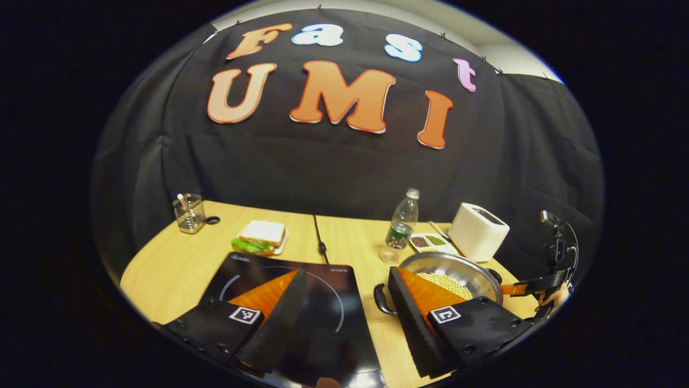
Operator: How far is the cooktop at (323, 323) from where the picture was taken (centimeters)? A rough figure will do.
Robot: I'd estimate 17 centimeters.
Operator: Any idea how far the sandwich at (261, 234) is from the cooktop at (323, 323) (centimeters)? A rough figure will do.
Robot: approx 26 centimeters
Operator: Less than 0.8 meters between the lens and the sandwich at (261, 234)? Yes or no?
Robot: Yes.
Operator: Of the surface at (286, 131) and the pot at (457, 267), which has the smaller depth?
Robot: Looks like the pot at (457, 267).
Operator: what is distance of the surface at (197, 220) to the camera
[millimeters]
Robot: 356 millimeters from the camera.
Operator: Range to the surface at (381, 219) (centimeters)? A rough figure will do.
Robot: Around 72 centimeters.
